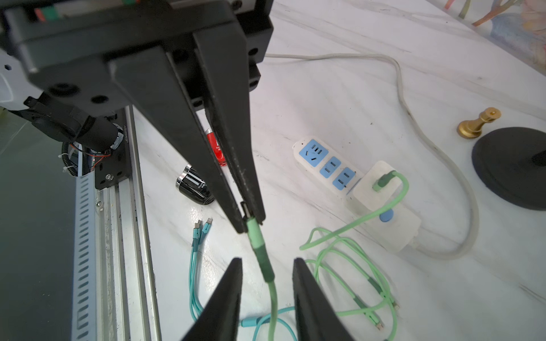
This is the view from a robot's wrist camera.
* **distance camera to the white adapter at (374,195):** 20.8 cm
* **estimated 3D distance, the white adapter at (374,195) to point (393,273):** 11.8 cm
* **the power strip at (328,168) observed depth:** 28.6 cm
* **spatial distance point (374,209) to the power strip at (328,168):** 9.4 cm
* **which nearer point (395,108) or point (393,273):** point (393,273)
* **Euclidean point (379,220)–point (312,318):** 22.9 cm
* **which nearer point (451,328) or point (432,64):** point (451,328)
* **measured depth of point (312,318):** 6.2 cm
